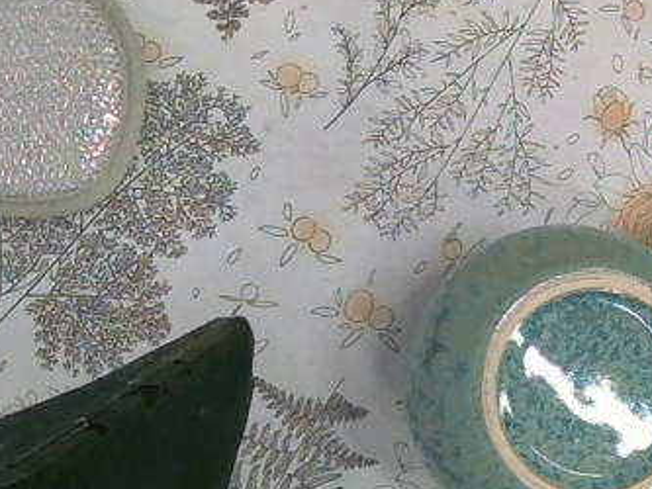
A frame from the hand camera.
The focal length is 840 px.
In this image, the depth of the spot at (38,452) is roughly nine centimetres.
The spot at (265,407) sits thirty-three centimetres from the camera.
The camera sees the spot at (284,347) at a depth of thirty-three centimetres.
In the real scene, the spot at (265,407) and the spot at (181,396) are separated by twenty-one centimetres, point to point.
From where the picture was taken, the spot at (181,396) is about twelve centimetres away.
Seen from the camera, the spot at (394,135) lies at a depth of thirty-four centimetres.
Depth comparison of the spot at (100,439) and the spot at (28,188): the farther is the spot at (28,188).
